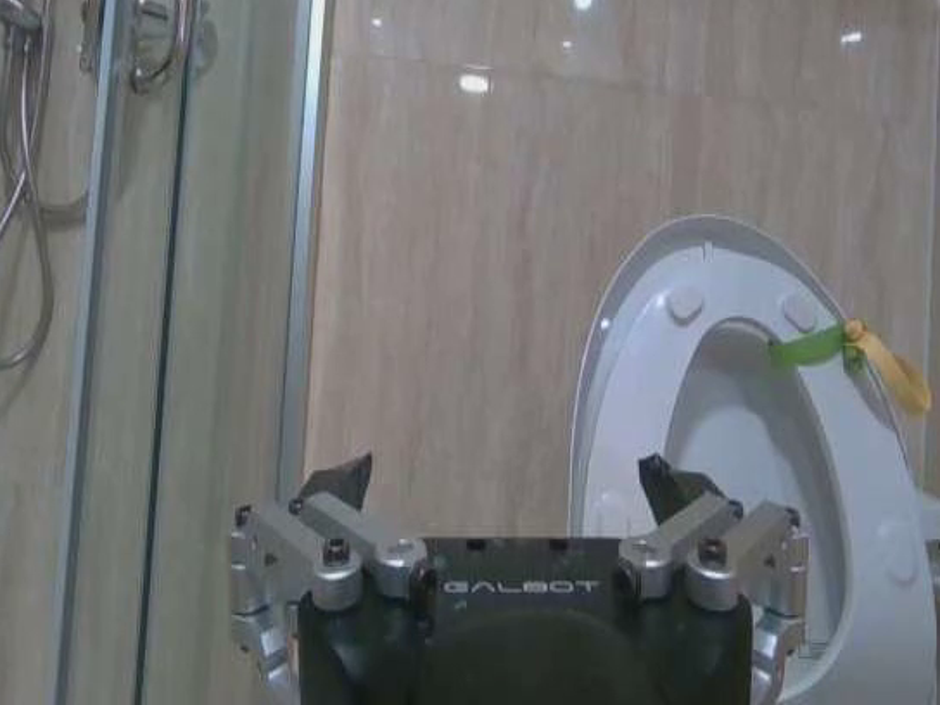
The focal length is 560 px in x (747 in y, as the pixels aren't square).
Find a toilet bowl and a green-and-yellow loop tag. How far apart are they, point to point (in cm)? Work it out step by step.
Toilet bowl: pixel (681, 384), depth ≈ 62.3 cm
Green-and-yellow loop tag: pixel (851, 341), depth ≈ 60.4 cm
Gap in the image plane ≈ 18.5 cm
Depth gap = 62.3 − 60.4 = 1.9 cm
Straight-line distance = √(gap in the image plane² + depth gap²) = √(18.5² + 1.9²) = 18.6 cm
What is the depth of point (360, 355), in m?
0.950
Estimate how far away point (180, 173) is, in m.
0.607
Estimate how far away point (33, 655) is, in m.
0.901
